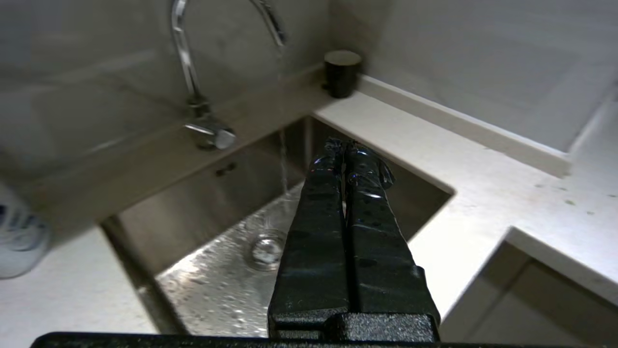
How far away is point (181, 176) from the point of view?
0.616 m

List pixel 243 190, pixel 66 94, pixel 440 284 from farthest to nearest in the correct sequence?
1. pixel 243 190
2. pixel 66 94
3. pixel 440 284

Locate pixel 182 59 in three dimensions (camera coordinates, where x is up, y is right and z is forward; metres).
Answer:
(0.206, -0.217, 0.538)

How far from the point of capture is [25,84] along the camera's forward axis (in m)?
0.473

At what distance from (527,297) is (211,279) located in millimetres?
615

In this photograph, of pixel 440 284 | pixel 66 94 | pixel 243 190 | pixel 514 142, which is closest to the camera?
pixel 440 284

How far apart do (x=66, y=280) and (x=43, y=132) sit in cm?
24.5

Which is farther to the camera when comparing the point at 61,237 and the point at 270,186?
the point at 270,186

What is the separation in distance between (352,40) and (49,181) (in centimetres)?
70.6

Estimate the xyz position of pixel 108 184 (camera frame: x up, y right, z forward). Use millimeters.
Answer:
(-7, -381, 600)

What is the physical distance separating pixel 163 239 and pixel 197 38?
0.403m

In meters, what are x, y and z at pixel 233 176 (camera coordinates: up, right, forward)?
(0.009, -0.167, 0.702)

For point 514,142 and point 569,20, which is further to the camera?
point 514,142

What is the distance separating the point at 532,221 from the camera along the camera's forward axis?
20.28 inches

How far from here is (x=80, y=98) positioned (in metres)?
0.526

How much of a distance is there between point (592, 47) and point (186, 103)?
67.6 centimetres

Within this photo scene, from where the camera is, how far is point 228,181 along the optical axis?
0.698 meters

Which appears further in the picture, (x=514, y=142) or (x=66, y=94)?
(x=514, y=142)

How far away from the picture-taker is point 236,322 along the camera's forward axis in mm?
613

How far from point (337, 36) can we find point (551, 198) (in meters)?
0.599

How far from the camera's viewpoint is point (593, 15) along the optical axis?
18.24 inches

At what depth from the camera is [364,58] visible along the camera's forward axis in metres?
0.789

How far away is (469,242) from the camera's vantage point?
0.486 metres
